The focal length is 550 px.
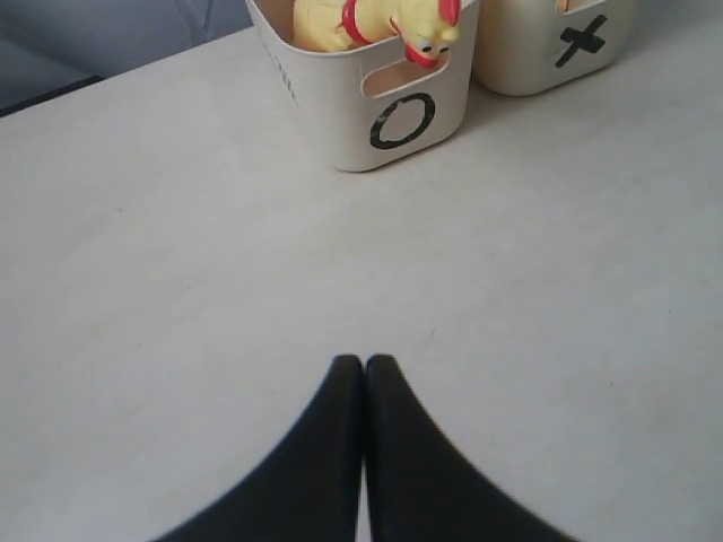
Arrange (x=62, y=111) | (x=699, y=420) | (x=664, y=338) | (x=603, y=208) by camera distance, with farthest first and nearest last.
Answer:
(x=62, y=111) → (x=603, y=208) → (x=664, y=338) → (x=699, y=420)

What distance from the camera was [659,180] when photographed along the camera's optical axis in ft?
1.592

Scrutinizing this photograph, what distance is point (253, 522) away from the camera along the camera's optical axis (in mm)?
62

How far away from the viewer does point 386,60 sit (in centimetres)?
42.6

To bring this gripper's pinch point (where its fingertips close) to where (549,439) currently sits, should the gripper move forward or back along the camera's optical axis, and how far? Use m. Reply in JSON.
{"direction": "forward", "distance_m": 0.257}

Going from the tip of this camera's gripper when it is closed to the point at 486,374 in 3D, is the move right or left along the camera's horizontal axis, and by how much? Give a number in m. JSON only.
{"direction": "right", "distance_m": 0.091}

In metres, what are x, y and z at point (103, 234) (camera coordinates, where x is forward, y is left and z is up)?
(0.528, 0.242, 0.011)

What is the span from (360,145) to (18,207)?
352mm

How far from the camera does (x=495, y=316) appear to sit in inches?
16.98

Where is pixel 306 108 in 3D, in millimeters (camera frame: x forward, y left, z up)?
(485, 46, 120)

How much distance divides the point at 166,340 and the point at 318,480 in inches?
16.34

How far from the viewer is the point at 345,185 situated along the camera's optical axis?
526 millimetres

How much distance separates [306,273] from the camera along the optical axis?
47.6cm

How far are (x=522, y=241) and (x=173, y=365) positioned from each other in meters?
0.301

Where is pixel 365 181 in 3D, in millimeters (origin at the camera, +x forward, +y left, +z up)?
(526, -5, 61)

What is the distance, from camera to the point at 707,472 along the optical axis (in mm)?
354

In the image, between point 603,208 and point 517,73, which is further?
point 517,73

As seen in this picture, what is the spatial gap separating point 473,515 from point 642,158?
510 millimetres

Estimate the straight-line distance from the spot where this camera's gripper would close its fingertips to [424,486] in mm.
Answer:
49

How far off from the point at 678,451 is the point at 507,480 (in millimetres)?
111

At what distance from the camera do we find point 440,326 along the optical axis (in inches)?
17.03

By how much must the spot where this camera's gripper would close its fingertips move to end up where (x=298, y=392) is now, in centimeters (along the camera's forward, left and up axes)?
(29.7, 4.7, -7.8)

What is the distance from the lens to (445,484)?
7.1 cm

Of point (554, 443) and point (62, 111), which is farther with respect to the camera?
point (62, 111)

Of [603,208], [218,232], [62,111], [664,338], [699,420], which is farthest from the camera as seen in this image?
[62,111]

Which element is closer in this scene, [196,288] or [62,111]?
[196,288]

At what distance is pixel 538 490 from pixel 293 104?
388mm
